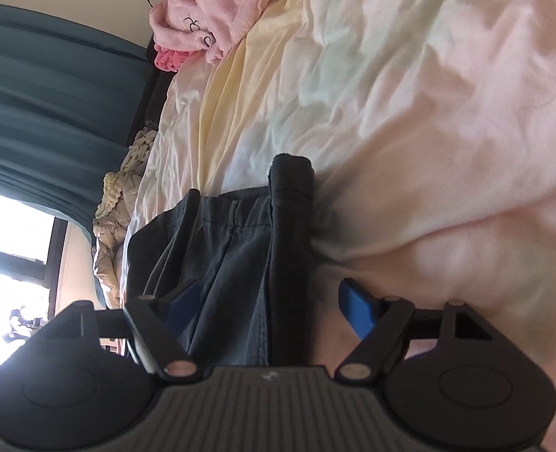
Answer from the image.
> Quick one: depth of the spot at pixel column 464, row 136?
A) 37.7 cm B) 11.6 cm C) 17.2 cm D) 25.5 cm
B)
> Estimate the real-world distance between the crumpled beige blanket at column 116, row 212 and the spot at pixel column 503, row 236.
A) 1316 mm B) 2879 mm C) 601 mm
A)
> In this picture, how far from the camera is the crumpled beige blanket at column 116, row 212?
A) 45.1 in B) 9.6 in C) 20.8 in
A)
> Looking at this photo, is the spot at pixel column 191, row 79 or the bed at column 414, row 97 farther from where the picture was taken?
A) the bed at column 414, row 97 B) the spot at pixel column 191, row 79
B)
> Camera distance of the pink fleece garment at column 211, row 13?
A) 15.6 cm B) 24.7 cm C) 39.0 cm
C)
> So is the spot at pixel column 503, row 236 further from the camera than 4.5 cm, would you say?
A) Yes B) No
A)
